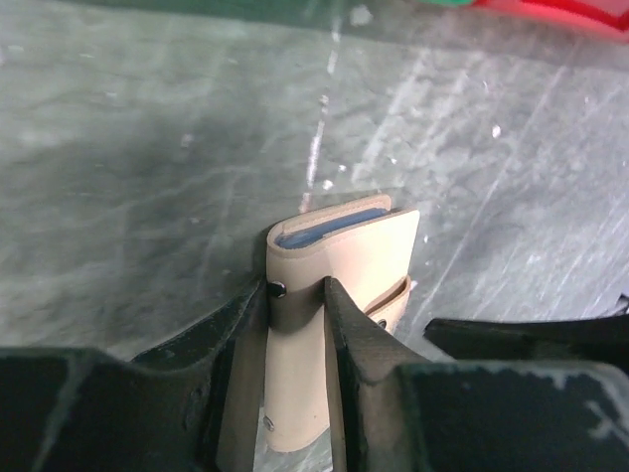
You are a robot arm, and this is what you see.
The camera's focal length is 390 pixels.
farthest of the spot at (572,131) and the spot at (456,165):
The spot at (572,131).
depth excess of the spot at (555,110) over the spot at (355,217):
75 millimetres.
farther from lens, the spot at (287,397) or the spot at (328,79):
The spot at (287,397).
